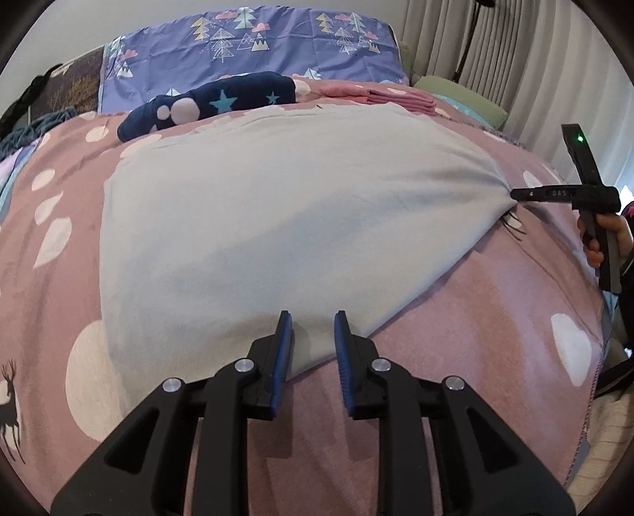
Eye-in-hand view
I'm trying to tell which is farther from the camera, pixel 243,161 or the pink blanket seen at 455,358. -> pixel 243,161
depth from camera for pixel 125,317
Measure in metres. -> 0.096
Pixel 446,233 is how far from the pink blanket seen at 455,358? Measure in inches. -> 4.0
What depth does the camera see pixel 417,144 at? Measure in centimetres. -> 27.0
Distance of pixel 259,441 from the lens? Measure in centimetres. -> 8.0
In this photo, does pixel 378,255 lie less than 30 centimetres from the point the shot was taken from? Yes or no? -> yes
